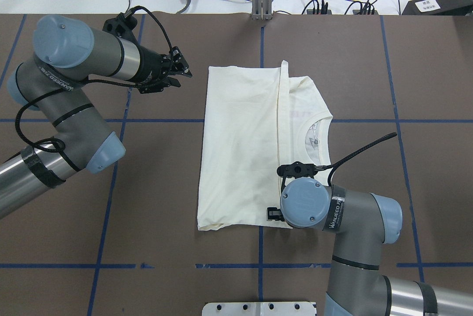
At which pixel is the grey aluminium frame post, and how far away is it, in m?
(261, 9), 0.991 m
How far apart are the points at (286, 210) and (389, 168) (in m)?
0.489
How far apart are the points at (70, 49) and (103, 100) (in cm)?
50.9
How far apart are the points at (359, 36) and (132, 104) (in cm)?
75.5
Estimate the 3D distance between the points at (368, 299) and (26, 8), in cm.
151.2
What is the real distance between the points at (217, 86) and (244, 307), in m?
0.607
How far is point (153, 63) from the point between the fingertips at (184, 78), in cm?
15.6
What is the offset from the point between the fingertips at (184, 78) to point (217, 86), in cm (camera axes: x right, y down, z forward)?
5.6, -1.6, 16.0
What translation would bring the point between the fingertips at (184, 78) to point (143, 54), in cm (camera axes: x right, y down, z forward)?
-3.0, -0.2, -17.1
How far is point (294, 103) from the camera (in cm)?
92.1
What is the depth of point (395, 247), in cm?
77.6
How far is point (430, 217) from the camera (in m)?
0.804
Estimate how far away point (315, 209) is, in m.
0.469
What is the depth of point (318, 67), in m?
0.972
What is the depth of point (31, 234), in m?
0.779
